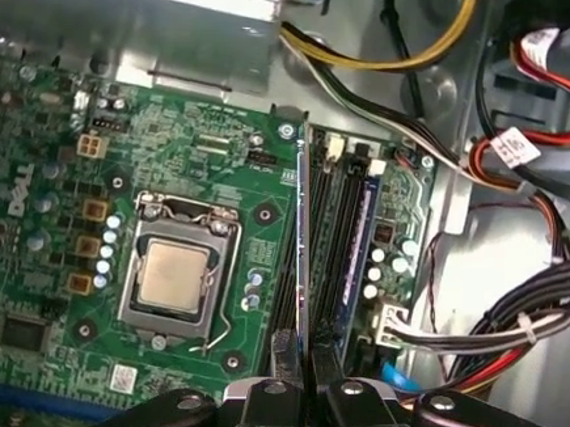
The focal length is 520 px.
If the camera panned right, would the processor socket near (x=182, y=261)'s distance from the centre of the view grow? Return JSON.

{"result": "yes"}

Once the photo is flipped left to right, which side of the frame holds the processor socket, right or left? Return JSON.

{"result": "right"}

